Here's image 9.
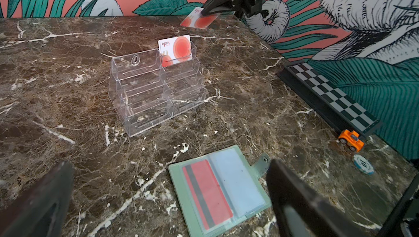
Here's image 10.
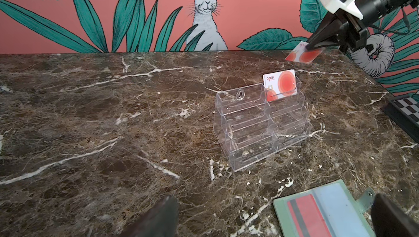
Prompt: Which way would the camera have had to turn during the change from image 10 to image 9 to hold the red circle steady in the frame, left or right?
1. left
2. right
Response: 1.

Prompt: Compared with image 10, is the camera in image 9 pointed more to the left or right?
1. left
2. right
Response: 2.

